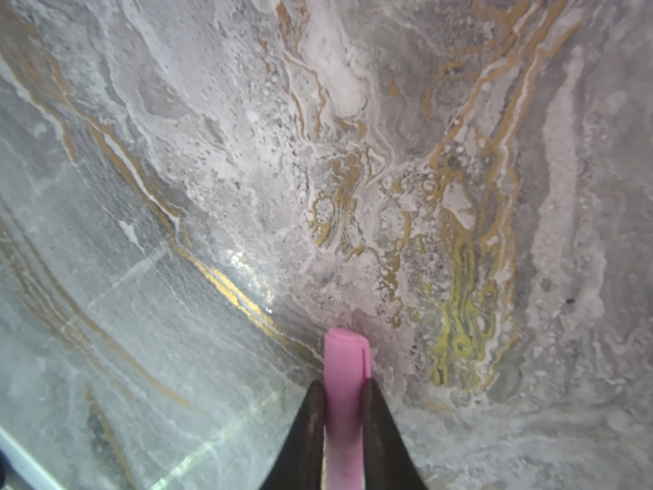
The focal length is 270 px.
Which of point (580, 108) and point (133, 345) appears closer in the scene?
point (580, 108)

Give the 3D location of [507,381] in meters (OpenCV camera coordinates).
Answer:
(0.068, 0.048, 0.101)

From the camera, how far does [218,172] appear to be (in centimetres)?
9.5

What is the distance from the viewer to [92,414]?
0.364ft

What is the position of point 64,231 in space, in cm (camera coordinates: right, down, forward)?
(-9.2, -0.5, 10.1)

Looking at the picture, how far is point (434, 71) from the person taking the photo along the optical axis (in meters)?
0.086

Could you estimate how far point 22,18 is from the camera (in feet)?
0.298

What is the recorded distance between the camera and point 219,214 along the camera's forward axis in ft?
0.318

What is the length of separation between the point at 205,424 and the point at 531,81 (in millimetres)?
162

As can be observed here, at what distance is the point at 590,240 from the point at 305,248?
10.0 centimetres

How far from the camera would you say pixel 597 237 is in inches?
3.60

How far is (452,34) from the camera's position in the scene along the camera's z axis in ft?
0.277

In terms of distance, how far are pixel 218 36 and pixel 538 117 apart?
10.7 cm

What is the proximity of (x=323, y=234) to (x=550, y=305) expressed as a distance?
8.5 cm

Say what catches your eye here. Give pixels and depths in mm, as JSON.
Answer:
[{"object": "pink pen cap", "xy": [345, 357], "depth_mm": 92}]

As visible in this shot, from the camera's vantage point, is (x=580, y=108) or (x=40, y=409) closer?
(x=580, y=108)

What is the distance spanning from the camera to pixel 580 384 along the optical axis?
3.92 inches
